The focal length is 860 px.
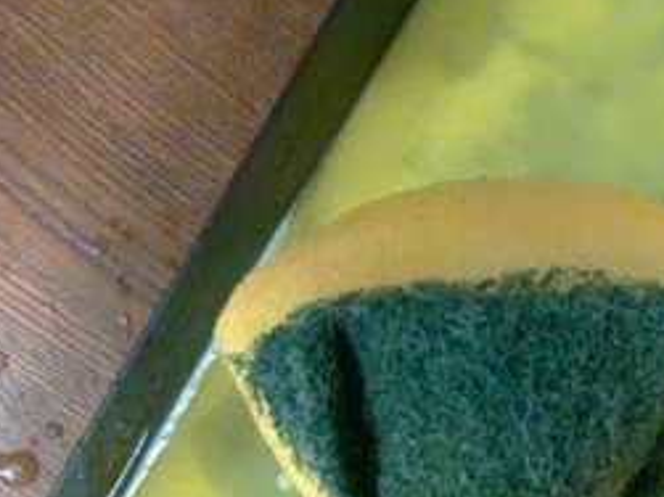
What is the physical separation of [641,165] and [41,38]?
16.6 cm

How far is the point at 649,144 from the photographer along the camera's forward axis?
22.2 cm

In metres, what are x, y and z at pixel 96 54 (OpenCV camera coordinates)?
(-0.062, -0.052, 0.250)

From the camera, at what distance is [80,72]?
0.821 ft

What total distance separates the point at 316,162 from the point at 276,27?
40mm

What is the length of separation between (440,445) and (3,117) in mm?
211

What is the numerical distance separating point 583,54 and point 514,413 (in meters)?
0.18

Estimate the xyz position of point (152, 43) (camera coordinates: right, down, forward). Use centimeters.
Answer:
(-4.7, -5.5, 24.7)

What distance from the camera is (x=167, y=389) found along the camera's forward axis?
233 millimetres

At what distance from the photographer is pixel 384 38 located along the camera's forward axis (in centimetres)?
22.7

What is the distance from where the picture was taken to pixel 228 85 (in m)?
0.24

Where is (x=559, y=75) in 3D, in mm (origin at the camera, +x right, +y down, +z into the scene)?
(61, -47, 226)

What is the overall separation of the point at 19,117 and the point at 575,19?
15.3 cm

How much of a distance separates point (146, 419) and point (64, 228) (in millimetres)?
58

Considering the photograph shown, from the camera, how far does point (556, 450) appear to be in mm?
69

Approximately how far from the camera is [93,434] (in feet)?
0.68

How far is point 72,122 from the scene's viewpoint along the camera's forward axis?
250 mm

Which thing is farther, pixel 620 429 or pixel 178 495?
pixel 178 495

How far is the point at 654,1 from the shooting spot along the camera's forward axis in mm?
222

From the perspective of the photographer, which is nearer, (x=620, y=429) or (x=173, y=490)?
(x=620, y=429)
